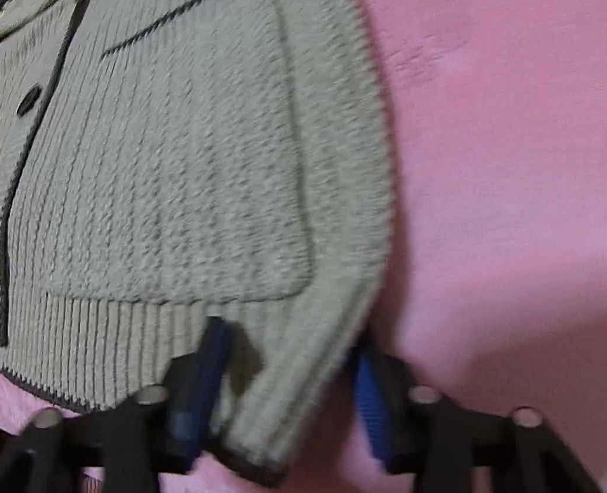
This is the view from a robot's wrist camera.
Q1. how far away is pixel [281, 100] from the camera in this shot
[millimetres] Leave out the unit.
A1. 126

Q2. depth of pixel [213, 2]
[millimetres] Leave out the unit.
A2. 155

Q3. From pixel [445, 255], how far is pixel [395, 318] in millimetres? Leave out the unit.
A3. 25

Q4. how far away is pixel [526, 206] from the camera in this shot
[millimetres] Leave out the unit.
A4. 103

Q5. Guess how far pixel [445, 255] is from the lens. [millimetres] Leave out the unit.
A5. 108

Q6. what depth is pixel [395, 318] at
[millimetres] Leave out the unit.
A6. 108

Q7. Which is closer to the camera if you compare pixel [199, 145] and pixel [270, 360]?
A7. pixel [270, 360]

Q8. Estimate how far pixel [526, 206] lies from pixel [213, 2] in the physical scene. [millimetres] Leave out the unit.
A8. 176

